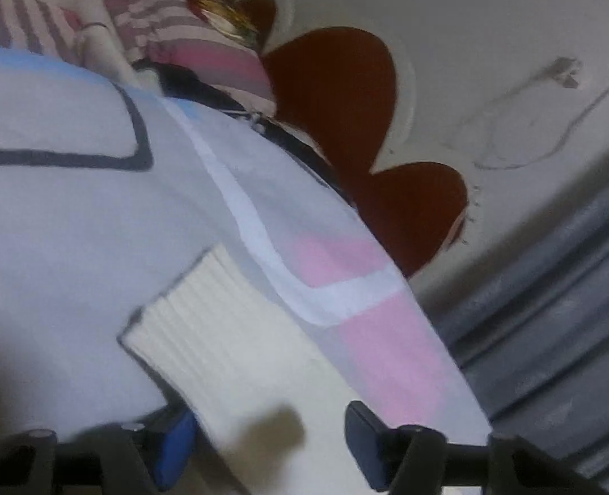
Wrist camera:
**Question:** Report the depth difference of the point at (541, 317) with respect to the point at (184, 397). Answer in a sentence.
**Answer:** From the viewpoint, the point at (541, 317) is farther than the point at (184, 397) by approximately 92.1 centimetres.

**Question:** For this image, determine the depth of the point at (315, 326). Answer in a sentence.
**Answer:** From the viewpoint of this photo, the point at (315, 326) is 21.7 centimetres away.

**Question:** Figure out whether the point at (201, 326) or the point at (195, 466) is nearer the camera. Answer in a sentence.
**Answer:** Between the point at (201, 326) and the point at (195, 466), the nearer to the camera turns out to be the point at (195, 466).

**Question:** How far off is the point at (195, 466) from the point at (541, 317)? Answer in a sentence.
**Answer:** The direct distance between the point at (541, 317) and the point at (195, 466) works out to 117.1 centimetres.

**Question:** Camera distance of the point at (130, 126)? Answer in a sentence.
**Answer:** The point at (130, 126) is at a depth of 18.8 centimetres.

